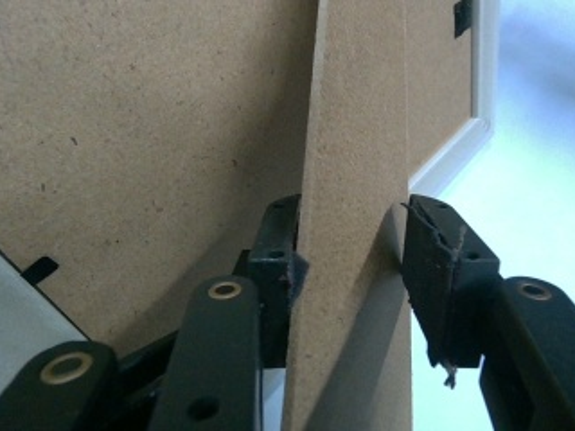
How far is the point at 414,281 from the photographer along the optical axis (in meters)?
0.086

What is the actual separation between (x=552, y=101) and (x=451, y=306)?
0.286m

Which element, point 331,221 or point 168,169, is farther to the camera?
point 168,169

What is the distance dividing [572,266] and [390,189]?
0.581 ft

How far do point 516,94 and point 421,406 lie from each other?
232 millimetres

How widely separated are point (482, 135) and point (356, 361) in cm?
21.6

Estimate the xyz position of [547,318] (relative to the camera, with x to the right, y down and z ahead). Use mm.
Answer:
(42, 17, 59)

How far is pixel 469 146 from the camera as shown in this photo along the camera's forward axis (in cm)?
23.8

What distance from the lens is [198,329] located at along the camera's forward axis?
2.44 inches

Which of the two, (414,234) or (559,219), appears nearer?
(414,234)

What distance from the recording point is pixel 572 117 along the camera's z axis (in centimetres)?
27.2

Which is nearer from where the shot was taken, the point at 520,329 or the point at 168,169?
the point at 520,329

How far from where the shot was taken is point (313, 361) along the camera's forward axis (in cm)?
7.5

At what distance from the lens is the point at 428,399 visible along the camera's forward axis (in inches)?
6.49

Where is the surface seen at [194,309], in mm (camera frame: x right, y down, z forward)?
(-15, 16, 67)

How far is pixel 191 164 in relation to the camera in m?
0.148

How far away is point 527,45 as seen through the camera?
0.998 feet

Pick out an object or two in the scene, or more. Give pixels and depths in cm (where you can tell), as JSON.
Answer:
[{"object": "stand", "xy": [356, 223], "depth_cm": 9.0}, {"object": "backing board", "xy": [119, 115]}]
